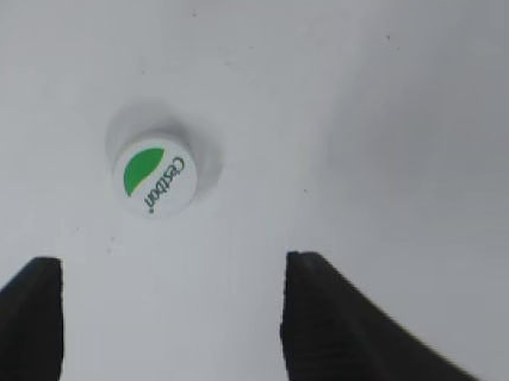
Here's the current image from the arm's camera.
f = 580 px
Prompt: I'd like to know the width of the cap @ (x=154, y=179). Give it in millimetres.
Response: 27 millimetres

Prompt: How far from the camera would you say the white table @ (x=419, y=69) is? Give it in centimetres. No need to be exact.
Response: 20 centimetres

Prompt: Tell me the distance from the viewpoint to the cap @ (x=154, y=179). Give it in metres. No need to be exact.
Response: 0.20 metres

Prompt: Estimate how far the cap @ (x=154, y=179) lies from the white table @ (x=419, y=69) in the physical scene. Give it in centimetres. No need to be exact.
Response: 10 centimetres

